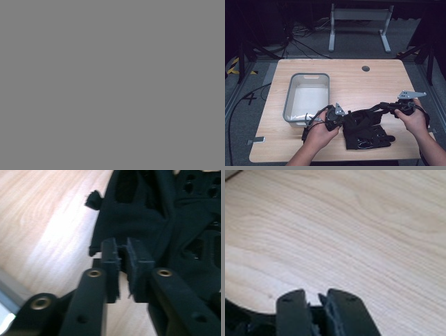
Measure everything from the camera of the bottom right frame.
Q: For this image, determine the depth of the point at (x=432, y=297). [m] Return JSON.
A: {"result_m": 0.239}
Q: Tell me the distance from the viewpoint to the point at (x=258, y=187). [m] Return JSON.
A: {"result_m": 0.329}
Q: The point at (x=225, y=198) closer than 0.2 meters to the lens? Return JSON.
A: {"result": false}
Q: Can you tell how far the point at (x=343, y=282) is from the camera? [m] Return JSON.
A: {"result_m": 0.250}
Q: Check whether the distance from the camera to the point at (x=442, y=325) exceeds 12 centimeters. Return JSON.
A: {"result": true}
